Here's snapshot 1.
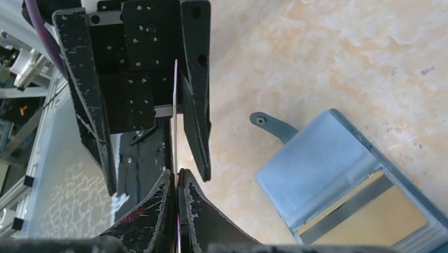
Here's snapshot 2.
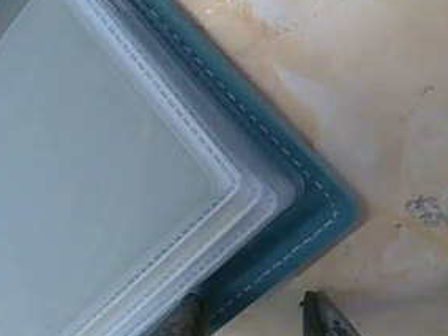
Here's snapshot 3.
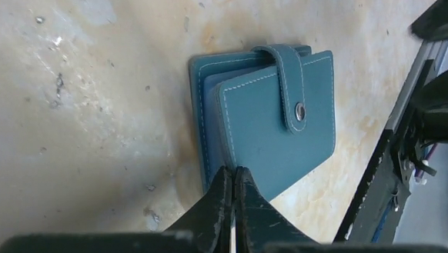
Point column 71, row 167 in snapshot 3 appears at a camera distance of 11.4 cm.
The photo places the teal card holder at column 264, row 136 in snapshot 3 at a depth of 15.9 cm.
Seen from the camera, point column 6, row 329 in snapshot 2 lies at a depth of 14.8 cm.
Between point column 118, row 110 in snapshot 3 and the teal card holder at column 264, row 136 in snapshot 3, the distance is 6.8 cm.
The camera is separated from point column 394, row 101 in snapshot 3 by 37.7 cm.
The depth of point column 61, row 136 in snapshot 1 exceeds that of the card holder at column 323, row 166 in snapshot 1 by 53.2 cm.
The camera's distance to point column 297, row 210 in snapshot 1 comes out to 30.7 cm.
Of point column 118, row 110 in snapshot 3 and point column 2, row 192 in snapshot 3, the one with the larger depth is point column 118, row 110 in snapshot 3.
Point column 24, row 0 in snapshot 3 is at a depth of 10.0 cm.
